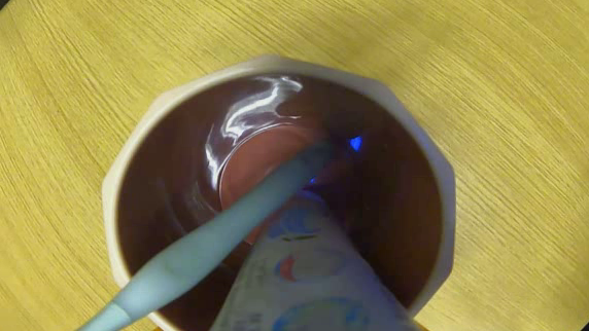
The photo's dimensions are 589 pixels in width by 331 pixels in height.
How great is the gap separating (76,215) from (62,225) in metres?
0.025

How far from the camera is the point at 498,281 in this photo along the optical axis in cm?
23.8

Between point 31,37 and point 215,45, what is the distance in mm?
239

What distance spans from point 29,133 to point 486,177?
43.4 centimetres

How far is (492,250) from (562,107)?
0.172 metres

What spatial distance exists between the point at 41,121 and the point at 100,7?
5.72 inches

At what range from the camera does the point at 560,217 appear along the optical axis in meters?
0.236

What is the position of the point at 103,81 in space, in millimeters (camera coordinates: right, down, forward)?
(-173, -83, 253)

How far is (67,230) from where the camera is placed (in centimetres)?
25.1

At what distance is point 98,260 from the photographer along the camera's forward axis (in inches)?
9.76

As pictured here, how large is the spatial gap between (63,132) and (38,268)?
16.9 cm

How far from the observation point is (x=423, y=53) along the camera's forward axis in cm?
25.2

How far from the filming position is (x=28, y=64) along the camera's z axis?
255 millimetres

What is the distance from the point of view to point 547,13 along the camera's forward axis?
24.2 cm

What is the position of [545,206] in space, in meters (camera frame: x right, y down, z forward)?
(0.231, 0.047, 0.238)

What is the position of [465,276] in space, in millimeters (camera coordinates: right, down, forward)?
(146, 110, 240)

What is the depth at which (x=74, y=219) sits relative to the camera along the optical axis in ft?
0.823

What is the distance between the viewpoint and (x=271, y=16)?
25.7 cm
